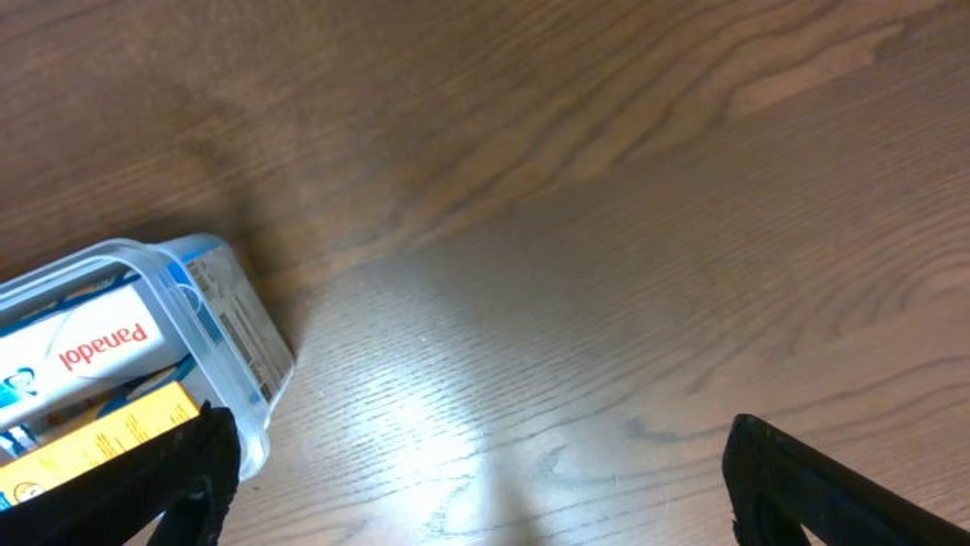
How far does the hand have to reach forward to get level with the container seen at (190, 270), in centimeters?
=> About 15.8 cm
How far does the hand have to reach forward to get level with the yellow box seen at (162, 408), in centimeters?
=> About 12.3 cm
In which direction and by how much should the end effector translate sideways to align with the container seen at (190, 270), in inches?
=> 6.0 in left
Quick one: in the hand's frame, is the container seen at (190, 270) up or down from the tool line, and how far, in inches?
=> 1.3 in down
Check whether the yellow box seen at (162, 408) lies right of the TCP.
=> No
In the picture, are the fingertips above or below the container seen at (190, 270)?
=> Below
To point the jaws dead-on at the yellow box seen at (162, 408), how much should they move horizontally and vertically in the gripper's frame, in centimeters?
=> 16.2 cm left; 9.5 cm down
